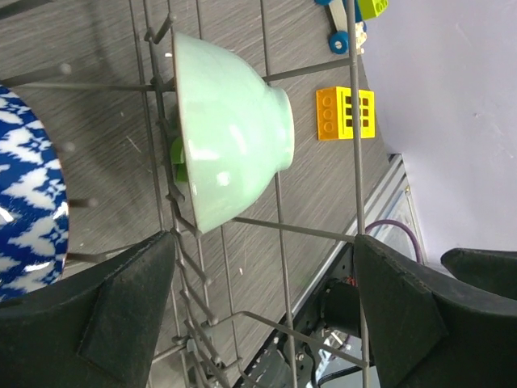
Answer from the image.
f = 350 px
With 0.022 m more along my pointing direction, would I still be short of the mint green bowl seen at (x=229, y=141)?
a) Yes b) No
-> a
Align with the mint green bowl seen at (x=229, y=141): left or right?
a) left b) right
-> a
